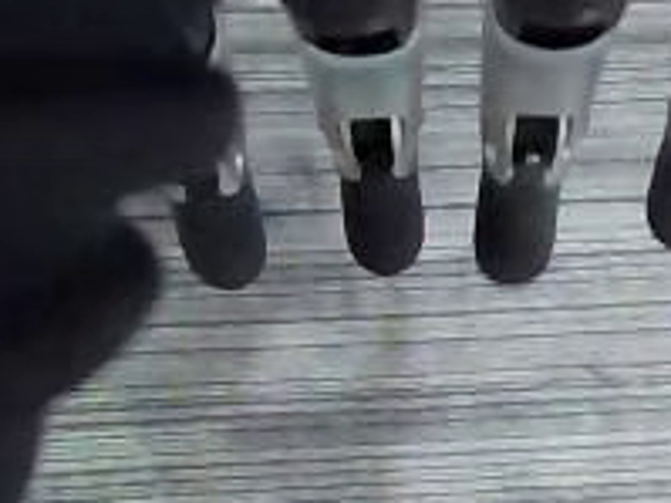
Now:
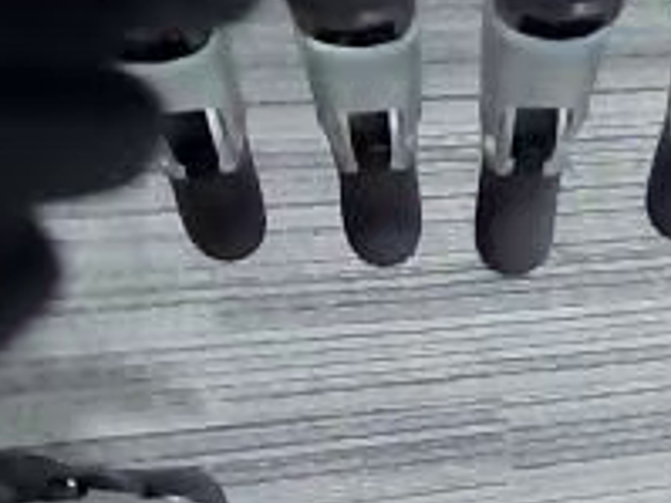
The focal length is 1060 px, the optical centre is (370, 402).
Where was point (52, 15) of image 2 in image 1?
on the gripper
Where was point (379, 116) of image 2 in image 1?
on the gripper
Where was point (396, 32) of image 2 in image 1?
on the gripper
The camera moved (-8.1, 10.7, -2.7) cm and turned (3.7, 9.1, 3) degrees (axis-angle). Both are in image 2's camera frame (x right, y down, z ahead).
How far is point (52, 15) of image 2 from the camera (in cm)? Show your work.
Same point in image 1: it moves with the camera, so can't triangulate
Estimated depth ≈ 6.0 cm
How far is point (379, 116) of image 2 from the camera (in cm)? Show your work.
Same point in image 1: it moves with the camera, so can't triangulate
Estimated depth ≈ 16.3 cm
